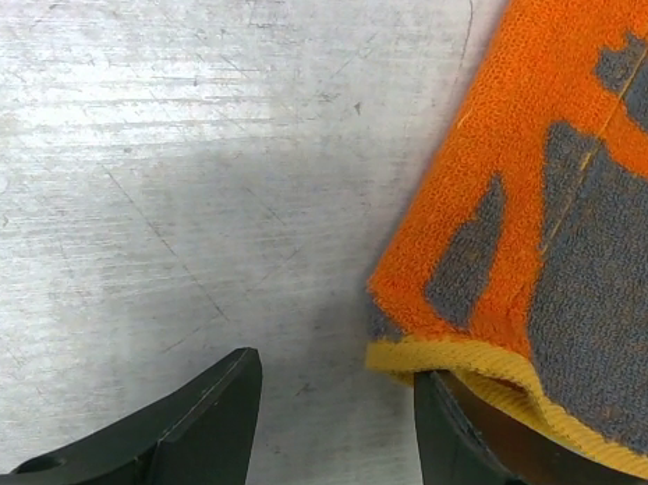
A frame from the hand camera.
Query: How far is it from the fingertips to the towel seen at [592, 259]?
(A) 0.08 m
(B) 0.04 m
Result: A
